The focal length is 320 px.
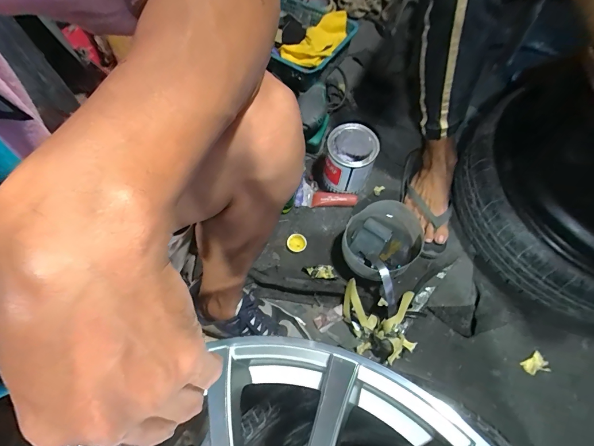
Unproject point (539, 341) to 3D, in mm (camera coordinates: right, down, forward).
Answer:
(475, 232, 626)

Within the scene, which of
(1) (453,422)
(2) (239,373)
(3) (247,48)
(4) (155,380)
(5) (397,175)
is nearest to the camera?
(4) (155,380)

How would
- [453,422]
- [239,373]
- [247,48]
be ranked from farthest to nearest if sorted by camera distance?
[239,373] > [453,422] > [247,48]

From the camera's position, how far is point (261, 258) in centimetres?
68.8

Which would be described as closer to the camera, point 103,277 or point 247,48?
point 103,277

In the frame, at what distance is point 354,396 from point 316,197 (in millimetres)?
488

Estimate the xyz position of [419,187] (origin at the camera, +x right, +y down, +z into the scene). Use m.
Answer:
(0.272, -0.080, 0.712)

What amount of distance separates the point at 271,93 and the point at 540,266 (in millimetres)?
565

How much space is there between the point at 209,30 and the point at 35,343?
16.7cm

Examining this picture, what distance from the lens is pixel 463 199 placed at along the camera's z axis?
0.68 metres

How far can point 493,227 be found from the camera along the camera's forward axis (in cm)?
59.6

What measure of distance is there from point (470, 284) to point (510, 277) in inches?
4.02

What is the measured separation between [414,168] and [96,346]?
760mm

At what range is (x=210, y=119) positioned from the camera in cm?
16.2

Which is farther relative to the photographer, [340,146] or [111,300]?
[340,146]

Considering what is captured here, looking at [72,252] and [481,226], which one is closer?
[72,252]

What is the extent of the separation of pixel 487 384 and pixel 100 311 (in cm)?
67.7

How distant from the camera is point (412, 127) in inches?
34.75

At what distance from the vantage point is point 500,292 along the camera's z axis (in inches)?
26.57

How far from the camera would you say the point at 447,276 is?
2.258 feet

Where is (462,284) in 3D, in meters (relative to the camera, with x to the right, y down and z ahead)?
(0.362, 0.134, 0.697)

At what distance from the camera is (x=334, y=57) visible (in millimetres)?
804

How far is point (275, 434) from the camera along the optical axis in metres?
0.46
